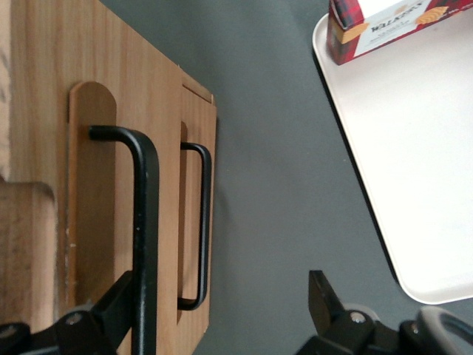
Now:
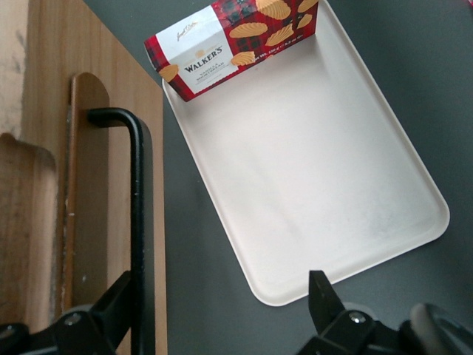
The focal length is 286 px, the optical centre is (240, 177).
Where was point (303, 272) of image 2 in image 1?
[462, 272]
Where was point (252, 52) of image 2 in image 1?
[445, 8]
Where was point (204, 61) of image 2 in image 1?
[395, 19]
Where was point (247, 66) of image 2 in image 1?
[426, 25]
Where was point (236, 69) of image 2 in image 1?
[414, 28]
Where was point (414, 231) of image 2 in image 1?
out of view
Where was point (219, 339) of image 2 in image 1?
hidden
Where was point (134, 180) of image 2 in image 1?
moved
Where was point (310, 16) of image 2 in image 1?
out of view
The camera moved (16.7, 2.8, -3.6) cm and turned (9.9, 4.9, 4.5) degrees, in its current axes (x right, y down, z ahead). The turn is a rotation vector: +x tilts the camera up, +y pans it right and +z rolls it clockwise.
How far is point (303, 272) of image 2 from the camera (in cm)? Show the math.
In image 1: (462, 272)
Lens distortion: small
Corrected for the turn = (462, 272) rotated by (-9.9, -4.9, -4.5) degrees = (447, 305)
Disparity in x = 447 - 303 = 144 px
Pixels from centre = 447 - 240 = 207 px
Depth = (focal length × move right - pixels from centre × move ahead) / disparity = (286 × 16.7 - 207 × (-3.6)) / 144 = (4776.2 - (-745.2)) / 144 = 5521.4 / 144 = 38.3 cm
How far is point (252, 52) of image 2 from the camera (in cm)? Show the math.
In image 1: (445, 8)
Lens distortion: small
Corrected for the turn = (445, 8) rotated by (-9.9, -4.9, -4.5) degrees = (386, 63)
Disparity in x = 386 - 252 = 134 px
Pixels from centre = 386 - 240 = 146 px
Depth = (focal length × move right - pixels from centre × move ahead) / disparity = (286 × 16.7 - 146 × (-3.6)) / 134 = (4776.2 - (-525.6)) / 134 = 5301.8 / 134 = 39.6 cm
